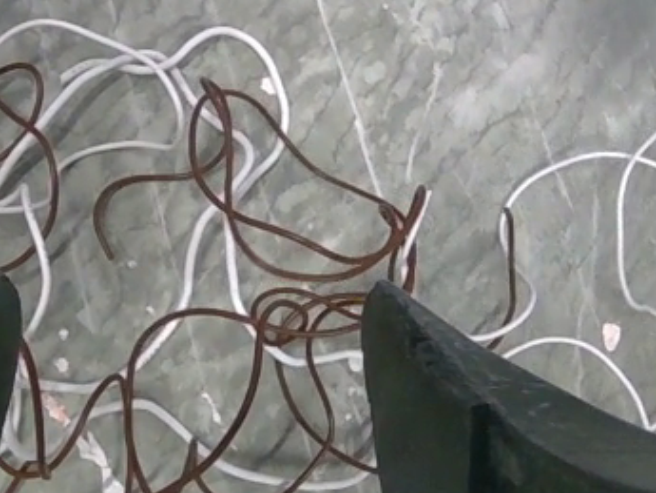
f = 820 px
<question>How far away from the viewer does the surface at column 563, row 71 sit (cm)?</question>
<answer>approximately 32.7 cm</answer>
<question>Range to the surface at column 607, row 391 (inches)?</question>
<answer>approximately 12.6 in</answer>
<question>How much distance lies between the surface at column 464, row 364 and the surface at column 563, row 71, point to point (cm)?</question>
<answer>approximately 24.8 cm</answer>
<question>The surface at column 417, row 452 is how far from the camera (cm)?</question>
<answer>approximately 11.0 cm</answer>
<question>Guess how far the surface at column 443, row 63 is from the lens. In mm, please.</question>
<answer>approximately 302 mm</answer>
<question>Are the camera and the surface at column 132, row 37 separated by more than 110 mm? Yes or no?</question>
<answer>yes</answer>
